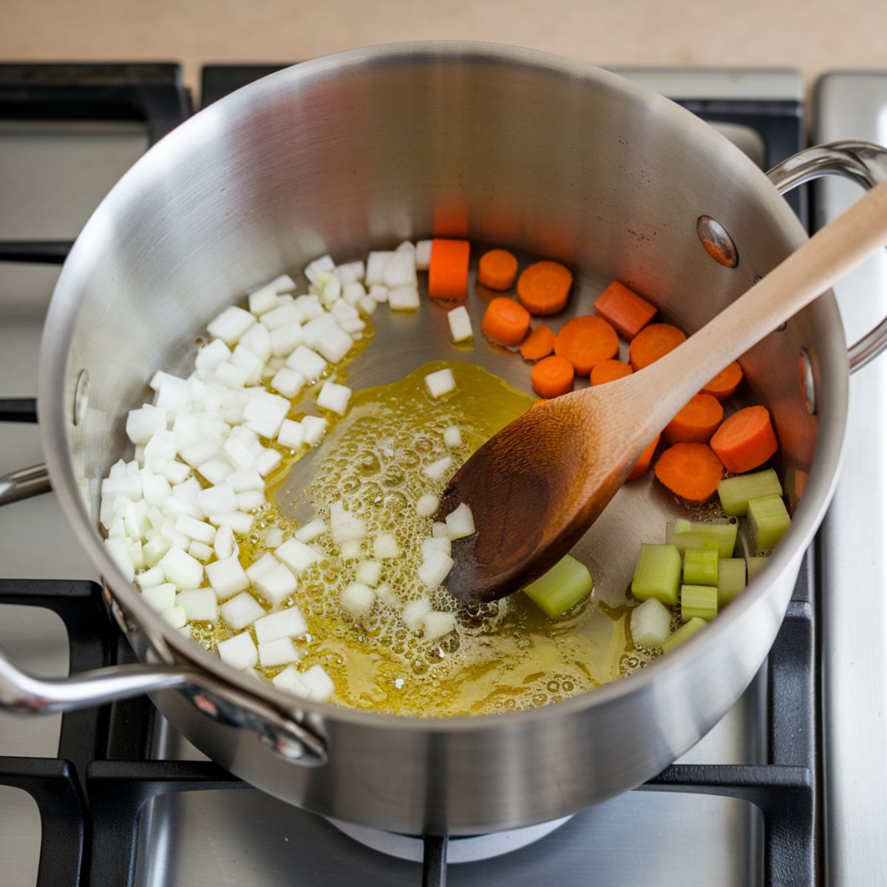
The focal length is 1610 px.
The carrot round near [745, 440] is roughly 2 cm across.
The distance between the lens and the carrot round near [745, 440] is 47 cm.
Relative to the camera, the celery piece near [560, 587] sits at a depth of 46 cm.
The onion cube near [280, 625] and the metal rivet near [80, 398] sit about 9 cm from each other.
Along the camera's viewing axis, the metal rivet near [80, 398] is 45 cm out.
